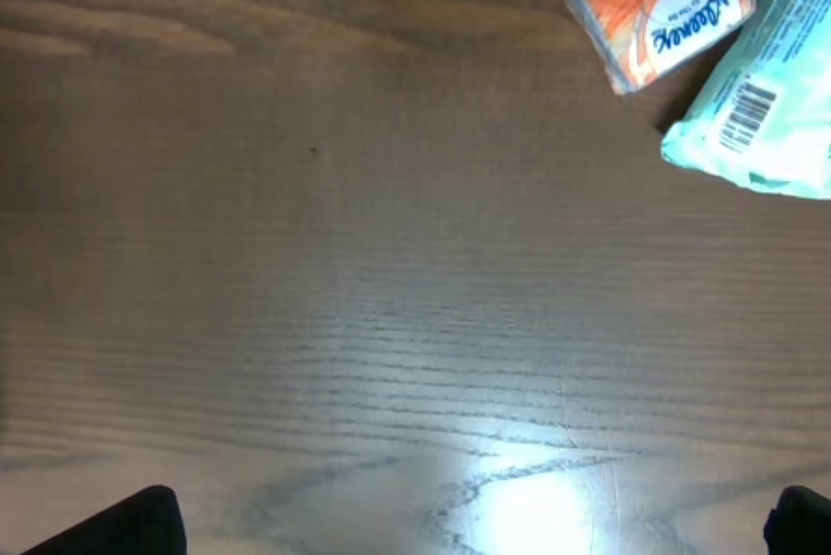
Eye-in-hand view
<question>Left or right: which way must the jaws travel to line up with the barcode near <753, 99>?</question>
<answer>right</answer>
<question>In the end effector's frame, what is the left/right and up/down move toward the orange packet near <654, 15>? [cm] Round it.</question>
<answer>right: 6 centimeters, then up: 7 centimeters</answer>
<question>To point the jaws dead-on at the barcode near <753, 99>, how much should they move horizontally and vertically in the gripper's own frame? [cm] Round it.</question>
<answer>right: 10 centimeters, then up: 4 centimeters</answer>
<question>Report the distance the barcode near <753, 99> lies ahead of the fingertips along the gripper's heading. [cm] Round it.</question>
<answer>~16 centimeters</answer>
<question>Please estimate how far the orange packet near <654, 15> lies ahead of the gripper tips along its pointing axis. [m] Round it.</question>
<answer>~0.16 meters</answer>
